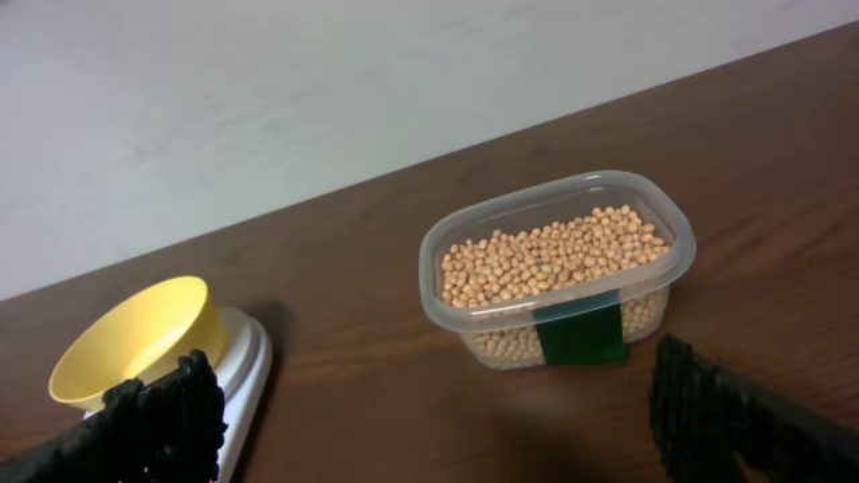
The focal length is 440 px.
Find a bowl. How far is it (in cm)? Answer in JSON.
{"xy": [163, 324], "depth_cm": 36.9}
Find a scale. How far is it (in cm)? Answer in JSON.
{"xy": [243, 366], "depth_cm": 33.2}
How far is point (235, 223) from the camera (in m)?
0.66
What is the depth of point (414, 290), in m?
0.39
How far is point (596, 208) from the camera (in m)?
0.31
